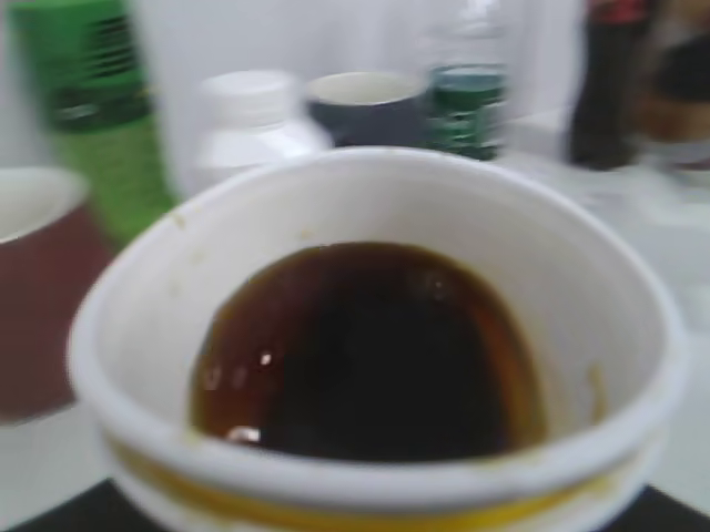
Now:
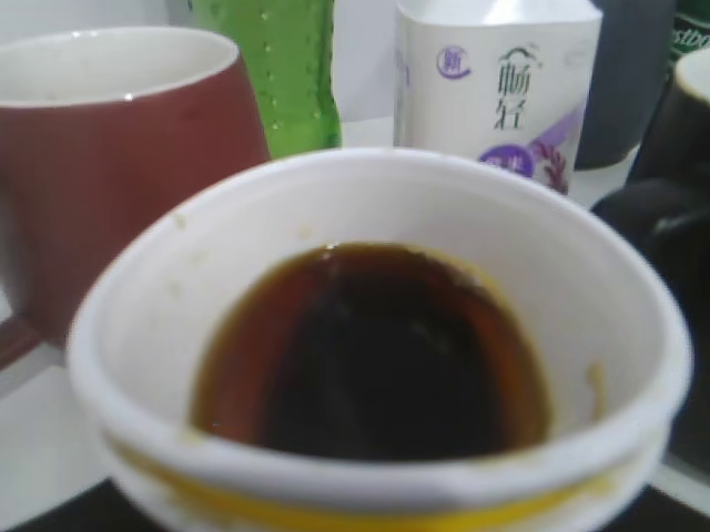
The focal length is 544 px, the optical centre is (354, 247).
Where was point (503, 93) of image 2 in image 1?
hidden
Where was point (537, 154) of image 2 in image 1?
hidden
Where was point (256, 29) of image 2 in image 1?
[156, 149]
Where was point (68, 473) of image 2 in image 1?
[36, 474]
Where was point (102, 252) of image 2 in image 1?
[51, 325]
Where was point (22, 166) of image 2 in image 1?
out of view
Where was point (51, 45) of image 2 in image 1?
[4, 179]
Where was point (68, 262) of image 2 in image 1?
[27, 333]
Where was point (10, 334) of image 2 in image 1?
out of view
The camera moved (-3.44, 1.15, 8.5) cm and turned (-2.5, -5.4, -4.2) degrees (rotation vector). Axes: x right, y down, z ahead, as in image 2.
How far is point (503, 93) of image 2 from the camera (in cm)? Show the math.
Same point in image 1: hidden, so can't triangulate
Depth: about 15.8 cm
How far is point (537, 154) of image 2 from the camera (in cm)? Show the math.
Same point in image 1: hidden, so can't triangulate
Depth: about 16.9 cm
